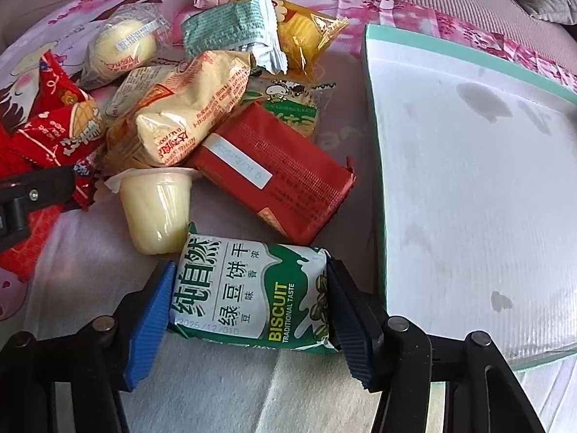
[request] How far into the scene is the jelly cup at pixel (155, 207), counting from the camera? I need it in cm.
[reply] 13.1
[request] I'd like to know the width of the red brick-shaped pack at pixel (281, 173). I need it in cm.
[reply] 4.0
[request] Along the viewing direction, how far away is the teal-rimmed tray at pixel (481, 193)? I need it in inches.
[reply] 5.6
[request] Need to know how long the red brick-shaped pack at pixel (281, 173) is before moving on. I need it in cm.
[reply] 6.6
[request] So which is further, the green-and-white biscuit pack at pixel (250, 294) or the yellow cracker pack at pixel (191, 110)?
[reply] yellow cracker pack
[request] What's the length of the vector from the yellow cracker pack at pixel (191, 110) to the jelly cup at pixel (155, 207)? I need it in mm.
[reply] 48
